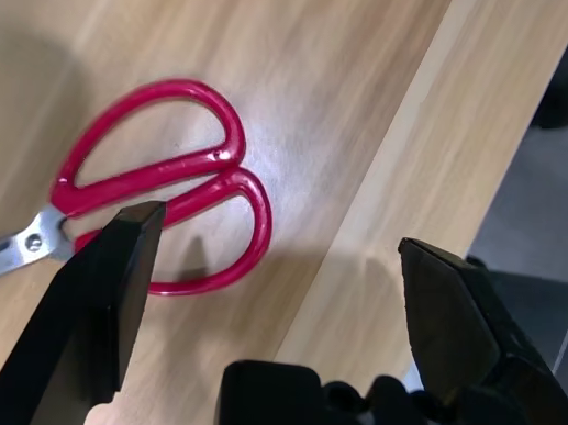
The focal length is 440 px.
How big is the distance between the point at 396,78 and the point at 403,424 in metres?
0.149

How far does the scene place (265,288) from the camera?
176mm

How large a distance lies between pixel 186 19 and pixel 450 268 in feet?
0.502

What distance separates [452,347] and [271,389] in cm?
5.1

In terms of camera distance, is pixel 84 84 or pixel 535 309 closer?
pixel 84 84

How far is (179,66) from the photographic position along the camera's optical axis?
186 mm

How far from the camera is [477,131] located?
177 millimetres

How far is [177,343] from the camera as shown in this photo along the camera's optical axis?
0.576ft

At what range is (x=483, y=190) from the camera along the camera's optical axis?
176 millimetres

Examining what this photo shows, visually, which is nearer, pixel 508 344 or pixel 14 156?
pixel 508 344

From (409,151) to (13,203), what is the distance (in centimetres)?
17.1

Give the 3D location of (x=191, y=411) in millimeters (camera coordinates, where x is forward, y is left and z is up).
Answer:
(173, 38, -81)

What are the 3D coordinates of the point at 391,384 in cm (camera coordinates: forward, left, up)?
(6.8, -1.6, -2.7)

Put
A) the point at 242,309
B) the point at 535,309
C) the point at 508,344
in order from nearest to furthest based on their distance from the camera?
the point at 508,344, the point at 242,309, the point at 535,309

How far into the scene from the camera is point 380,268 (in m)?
0.175

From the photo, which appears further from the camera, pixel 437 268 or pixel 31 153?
pixel 31 153

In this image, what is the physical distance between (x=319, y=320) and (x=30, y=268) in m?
0.126

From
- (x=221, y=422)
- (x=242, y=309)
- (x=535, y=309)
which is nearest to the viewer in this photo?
(x=221, y=422)

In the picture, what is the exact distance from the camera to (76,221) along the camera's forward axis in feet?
0.596

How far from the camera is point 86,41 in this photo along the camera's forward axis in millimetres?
190

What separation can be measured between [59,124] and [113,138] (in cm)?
2.6

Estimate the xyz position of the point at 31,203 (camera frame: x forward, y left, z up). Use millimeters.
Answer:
(184, 111, 4)

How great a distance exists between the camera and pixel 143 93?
0.177 m
